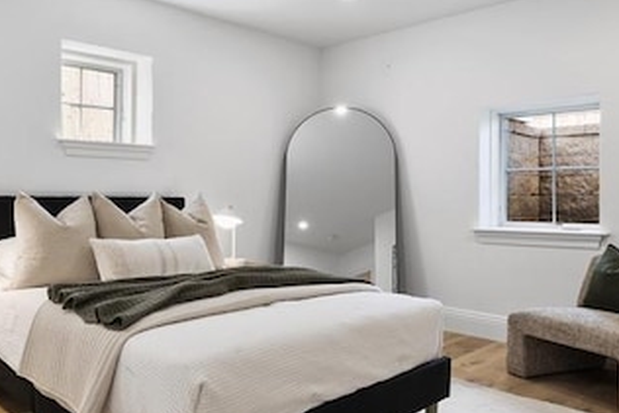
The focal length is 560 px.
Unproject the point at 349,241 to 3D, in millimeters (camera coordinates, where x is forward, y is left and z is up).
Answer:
(4904, -303, -298)

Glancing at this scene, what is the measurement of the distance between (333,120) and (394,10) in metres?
1.10

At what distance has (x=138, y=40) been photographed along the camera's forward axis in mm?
3958

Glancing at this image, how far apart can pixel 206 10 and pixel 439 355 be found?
3073mm

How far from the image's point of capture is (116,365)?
1.84 meters

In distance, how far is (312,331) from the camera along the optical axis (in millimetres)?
2112

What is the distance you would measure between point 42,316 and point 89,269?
631mm

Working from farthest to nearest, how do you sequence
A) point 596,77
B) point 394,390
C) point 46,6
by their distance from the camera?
point 596,77, point 46,6, point 394,390

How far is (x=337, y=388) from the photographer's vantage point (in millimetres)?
2152

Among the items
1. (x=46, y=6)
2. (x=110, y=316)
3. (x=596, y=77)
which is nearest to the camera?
(x=110, y=316)

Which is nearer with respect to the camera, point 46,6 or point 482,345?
point 46,6

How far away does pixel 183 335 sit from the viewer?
75.2 inches

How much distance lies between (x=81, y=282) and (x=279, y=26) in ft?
9.90

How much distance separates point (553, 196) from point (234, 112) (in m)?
2.55

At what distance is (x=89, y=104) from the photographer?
3844 mm

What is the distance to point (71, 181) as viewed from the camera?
3.54 meters

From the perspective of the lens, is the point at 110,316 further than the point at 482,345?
No

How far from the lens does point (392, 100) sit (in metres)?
5.11

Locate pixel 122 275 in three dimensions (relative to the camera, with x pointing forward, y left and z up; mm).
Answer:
(2767, 976, -356)

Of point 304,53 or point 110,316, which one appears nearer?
point 110,316

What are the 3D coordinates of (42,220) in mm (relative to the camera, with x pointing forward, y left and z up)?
(2787, 1439, -74)

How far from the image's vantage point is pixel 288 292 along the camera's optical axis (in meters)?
2.63

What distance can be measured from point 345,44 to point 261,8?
1285mm
